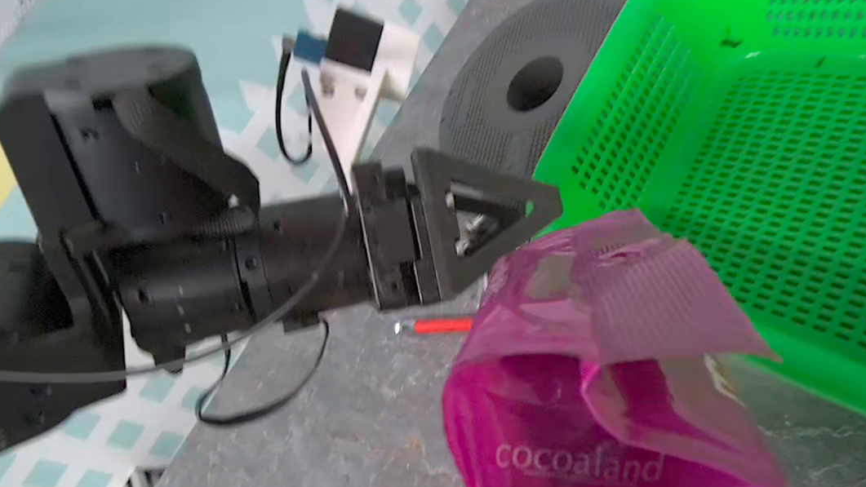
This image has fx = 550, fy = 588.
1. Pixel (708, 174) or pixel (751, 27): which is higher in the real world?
Pixel (751, 27) is higher.
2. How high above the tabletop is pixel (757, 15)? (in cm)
It's 3.2 centimetres up.
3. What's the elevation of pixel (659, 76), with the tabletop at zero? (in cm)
Its height is 5.1 centimetres.
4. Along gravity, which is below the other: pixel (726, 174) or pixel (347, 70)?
Pixel (726, 174) is lower.
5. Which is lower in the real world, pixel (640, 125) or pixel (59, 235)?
Pixel (640, 125) is lower.
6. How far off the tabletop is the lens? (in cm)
It's 35.2 centimetres up.
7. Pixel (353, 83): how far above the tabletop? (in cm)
Its height is 22.9 centimetres.
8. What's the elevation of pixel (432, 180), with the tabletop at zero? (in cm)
It's 20.2 centimetres up.
